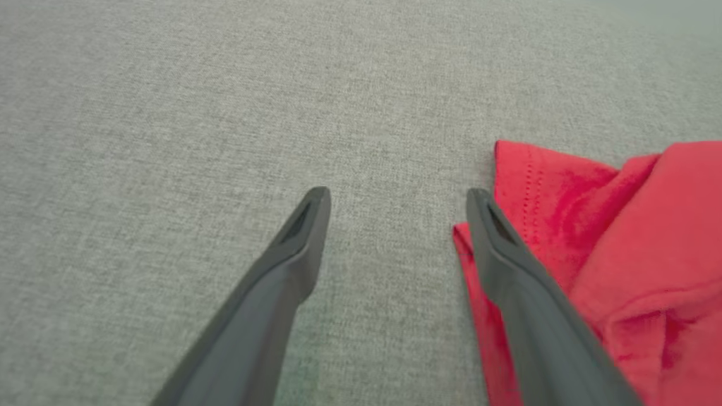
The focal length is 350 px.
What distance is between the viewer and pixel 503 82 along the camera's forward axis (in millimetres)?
179

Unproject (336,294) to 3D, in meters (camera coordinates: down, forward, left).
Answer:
(0.030, 0.115, 0.008)

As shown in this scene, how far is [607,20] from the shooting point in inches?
9.54

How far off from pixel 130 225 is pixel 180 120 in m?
0.051

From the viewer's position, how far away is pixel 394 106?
16.3cm

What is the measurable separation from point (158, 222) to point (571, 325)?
0.128m

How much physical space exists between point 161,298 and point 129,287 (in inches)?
0.45

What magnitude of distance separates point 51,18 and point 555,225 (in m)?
0.286

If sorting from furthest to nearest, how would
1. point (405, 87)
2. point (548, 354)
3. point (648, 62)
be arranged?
point (648, 62) > point (405, 87) > point (548, 354)

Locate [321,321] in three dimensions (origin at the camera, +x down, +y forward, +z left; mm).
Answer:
(37, 111, 12)

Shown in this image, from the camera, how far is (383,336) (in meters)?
0.109

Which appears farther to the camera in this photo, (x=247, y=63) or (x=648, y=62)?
(x=648, y=62)

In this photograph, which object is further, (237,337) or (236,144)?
(236,144)

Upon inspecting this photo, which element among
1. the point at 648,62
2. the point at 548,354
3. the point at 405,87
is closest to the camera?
the point at 548,354

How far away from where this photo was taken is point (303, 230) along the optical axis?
0.085 metres

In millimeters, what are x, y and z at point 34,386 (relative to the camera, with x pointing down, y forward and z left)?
(52, 100, 92)

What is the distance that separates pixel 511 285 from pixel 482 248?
0.046ft

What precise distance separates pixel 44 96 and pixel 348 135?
14.0cm

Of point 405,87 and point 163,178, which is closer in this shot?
point 163,178

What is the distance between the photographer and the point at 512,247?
3.13 inches

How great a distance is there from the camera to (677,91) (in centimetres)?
18.8

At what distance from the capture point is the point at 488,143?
0.153 metres

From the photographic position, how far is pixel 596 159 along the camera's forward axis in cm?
15.0
